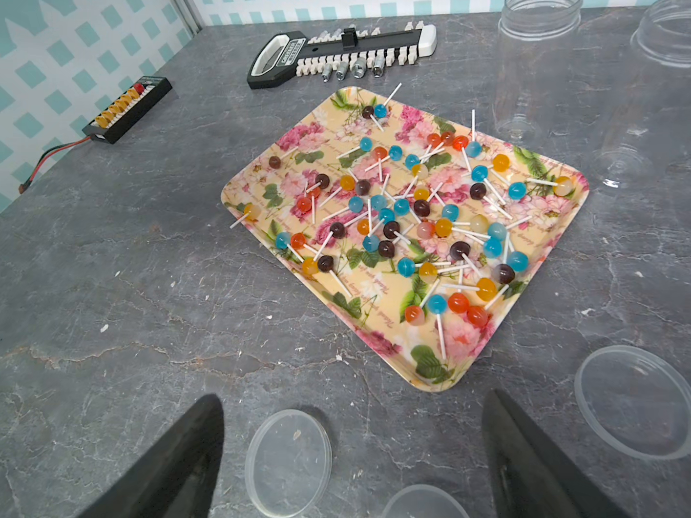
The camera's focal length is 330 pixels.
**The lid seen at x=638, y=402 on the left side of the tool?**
No.

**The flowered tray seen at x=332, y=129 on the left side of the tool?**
Yes.

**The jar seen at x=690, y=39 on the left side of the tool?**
No.

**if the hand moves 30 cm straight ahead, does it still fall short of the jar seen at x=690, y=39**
No.

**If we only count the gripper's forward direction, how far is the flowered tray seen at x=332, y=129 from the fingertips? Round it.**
35 cm.

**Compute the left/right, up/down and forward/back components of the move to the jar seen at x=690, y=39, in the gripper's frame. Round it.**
20 cm to the right, 10 cm up, 16 cm forward.

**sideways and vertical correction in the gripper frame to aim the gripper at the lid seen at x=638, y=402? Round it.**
17 cm to the right, 8 cm down.

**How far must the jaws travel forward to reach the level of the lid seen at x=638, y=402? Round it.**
7 cm.

